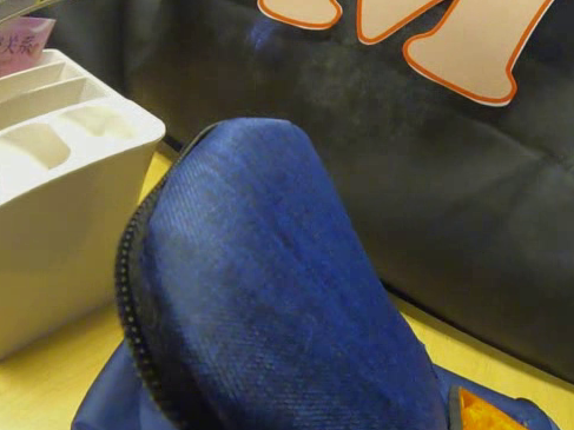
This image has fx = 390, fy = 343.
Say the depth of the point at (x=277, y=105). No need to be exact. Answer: Roughly 53 cm
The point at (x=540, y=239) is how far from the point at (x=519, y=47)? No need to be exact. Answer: Roughly 29 cm
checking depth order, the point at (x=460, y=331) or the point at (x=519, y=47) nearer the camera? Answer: The point at (x=519, y=47)
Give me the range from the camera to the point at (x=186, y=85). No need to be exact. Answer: Roughly 61 cm
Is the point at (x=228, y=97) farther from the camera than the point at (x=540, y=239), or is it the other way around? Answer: The point at (x=228, y=97)
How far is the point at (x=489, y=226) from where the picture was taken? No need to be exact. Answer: Roughly 44 cm
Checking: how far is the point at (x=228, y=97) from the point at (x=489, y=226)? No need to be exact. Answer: Roughly 45 cm
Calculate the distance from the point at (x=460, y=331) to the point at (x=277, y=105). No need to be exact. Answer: Roughly 49 cm
